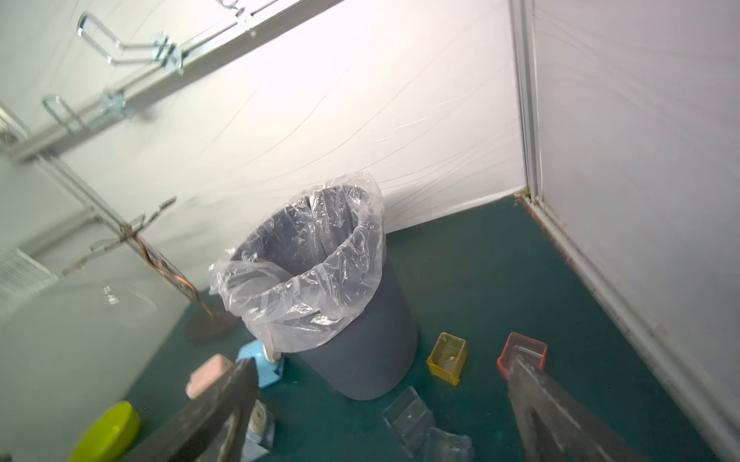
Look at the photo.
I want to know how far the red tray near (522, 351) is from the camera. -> 0.413 m.
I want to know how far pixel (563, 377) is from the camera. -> 0.370 m.
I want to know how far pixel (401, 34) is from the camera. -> 0.549 m.
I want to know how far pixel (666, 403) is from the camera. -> 0.313 m.
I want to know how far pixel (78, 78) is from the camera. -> 0.570 m.
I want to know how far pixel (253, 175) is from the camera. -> 0.713 m.
